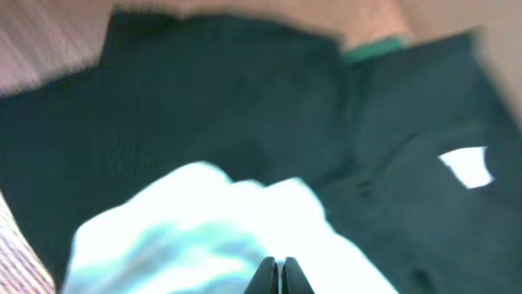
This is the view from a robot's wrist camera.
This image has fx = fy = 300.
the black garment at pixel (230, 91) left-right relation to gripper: left
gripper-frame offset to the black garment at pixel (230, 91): left 2.6 centimeters, up 4.0 centimeters, forward 8.3 centimeters
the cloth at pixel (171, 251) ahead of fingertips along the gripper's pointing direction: 3.0 centimeters
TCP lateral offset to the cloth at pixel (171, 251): left 4.9 centimeters
